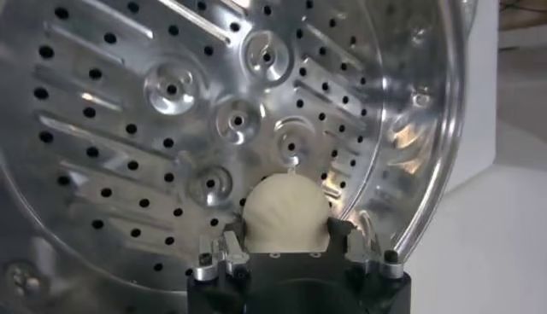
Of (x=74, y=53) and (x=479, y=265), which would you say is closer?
(x=74, y=53)

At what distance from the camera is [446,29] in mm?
186

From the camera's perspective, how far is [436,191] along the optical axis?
219mm

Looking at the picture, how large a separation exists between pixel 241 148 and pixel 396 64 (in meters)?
0.149

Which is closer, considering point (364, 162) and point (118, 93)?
point (118, 93)

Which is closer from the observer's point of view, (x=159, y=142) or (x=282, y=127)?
(x=159, y=142)

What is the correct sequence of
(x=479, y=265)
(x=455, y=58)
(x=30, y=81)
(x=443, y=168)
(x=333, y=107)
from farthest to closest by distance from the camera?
(x=479, y=265) → (x=333, y=107) → (x=443, y=168) → (x=455, y=58) → (x=30, y=81)

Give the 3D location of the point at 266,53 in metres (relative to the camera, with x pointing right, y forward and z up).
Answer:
(-0.007, 0.209, 0.081)

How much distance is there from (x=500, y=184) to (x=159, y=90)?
677 millimetres

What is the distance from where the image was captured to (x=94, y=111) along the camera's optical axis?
17.1 cm

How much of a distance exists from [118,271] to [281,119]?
0.535 ft

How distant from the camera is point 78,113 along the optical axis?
0.548 feet

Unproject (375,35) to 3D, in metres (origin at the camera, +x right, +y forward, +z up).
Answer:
(0.085, 0.237, 0.108)

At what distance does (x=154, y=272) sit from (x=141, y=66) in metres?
0.146

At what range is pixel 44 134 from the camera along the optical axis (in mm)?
162

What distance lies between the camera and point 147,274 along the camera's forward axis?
0.205 m

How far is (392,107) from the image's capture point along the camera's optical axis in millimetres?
254

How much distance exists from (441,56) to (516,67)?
48.15 inches

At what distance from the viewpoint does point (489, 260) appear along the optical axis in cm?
43.0

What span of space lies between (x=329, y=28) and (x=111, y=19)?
0.505 ft

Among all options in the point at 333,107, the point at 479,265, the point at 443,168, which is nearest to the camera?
the point at 443,168

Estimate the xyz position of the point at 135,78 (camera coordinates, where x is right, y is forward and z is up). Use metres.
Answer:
(-0.088, 0.176, 0.053)

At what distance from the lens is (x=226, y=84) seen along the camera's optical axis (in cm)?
20.3
